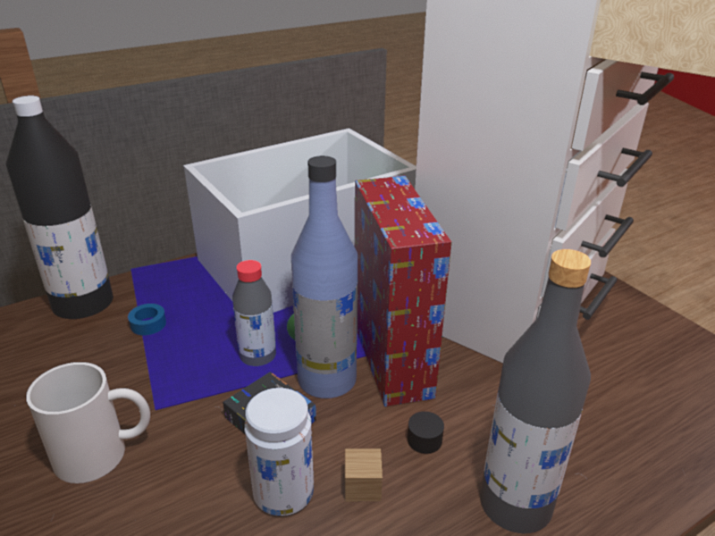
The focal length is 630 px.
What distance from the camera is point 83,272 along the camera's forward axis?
888 millimetres

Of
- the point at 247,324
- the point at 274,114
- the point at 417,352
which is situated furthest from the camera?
the point at 274,114

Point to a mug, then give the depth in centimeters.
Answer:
[84, 428], 64.3 centimeters

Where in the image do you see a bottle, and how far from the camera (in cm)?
(254, 315), 79.0 cm

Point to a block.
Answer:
[364, 475]

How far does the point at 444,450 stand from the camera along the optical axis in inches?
28.32

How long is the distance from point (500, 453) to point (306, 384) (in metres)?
0.277

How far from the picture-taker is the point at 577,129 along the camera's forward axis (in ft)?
2.177

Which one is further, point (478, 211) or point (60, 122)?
point (60, 122)

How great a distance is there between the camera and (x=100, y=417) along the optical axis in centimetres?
65.5

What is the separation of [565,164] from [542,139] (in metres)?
0.036

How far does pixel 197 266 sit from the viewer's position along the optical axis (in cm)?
103.8

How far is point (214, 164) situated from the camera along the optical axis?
3.215ft

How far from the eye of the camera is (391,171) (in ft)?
3.319

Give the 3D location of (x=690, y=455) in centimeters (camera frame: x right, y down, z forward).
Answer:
(37.9, 21.3, 71.7)

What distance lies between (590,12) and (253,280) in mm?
467

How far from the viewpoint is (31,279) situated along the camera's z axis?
122.7 cm

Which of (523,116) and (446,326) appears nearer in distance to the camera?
(523,116)

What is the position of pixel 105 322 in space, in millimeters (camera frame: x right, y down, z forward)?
(-365, 78, 914)

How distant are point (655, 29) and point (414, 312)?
364 millimetres
